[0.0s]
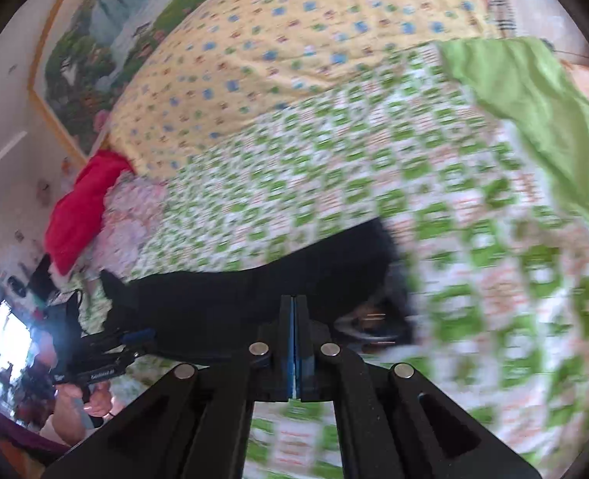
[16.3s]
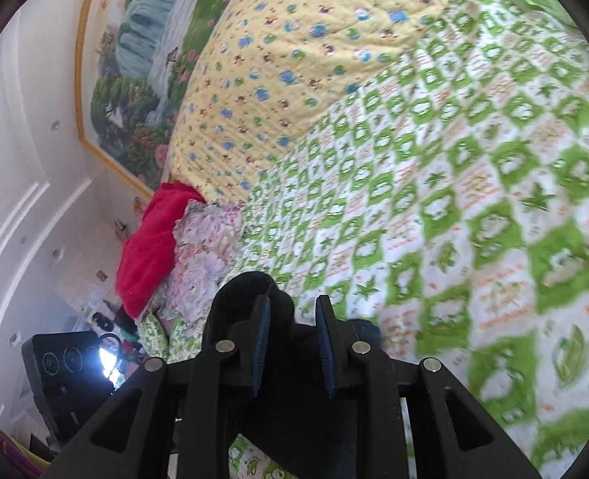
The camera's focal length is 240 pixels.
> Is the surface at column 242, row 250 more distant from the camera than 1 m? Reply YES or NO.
NO
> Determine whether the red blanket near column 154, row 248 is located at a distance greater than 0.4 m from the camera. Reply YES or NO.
YES
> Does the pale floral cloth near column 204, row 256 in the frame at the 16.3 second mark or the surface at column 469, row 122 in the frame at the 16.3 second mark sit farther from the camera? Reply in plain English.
Ranking the pale floral cloth near column 204, row 256 in the frame at the 16.3 second mark and the surface at column 469, row 122 in the frame at the 16.3 second mark by depth, the farther comes out as the pale floral cloth near column 204, row 256 in the frame at the 16.3 second mark.
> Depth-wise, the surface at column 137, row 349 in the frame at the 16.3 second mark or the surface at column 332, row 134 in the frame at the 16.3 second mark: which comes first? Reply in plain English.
Comparing the surface at column 137, row 349 in the frame at the 16.3 second mark with the surface at column 332, row 134 in the frame at the 16.3 second mark, the nearer to the camera is the surface at column 332, row 134 in the frame at the 16.3 second mark.
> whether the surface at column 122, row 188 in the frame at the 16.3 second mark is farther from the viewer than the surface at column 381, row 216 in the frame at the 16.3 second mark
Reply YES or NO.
YES
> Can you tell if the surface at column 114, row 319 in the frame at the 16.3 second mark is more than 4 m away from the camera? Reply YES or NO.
NO
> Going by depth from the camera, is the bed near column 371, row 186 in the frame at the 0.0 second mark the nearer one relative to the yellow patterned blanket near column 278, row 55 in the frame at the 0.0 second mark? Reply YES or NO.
YES
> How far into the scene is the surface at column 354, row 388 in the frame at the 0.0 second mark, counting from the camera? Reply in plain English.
Judging by eye, the surface at column 354, row 388 in the frame at the 0.0 second mark is 0.058 m from the camera.
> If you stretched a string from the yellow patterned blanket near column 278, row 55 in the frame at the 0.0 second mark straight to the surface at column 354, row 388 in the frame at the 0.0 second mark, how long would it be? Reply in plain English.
The direct distance between the yellow patterned blanket near column 278, row 55 in the frame at the 0.0 second mark and the surface at column 354, row 388 in the frame at the 0.0 second mark works out to 0.619 m.
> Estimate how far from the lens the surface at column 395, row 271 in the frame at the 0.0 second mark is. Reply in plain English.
Relative to the camera, the surface at column 395, row 271 in the frame at the 0.0 second mark sits at a depth of 0.186 m.
